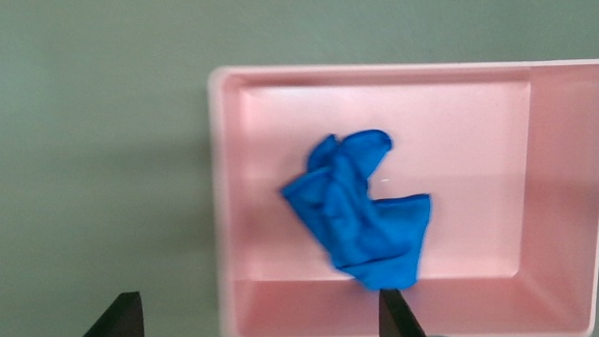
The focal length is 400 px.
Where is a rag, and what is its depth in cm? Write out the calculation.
Pixel: (360, 209)
Endpoints: (319, 143), (417, 278)
Size in the image = √((417 − 319)² + (278 − 143)²) = 167 px
Actual size ≈ 17.2 cm
Depth = focal length × actual size / size in the image = 400 × 17.2 / 167 = 41.2 cm
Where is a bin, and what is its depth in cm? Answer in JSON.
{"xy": [565, 201], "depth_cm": 36.1}
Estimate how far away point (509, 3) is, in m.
0.389
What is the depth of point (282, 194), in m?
0.423
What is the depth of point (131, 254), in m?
0.444
